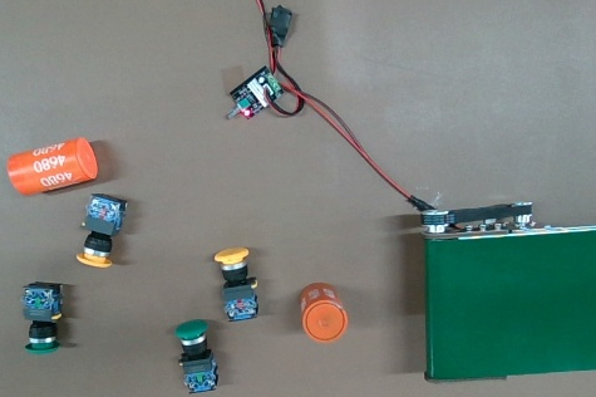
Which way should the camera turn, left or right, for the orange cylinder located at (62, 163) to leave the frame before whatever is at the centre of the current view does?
right
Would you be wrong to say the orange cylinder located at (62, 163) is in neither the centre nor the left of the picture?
yes
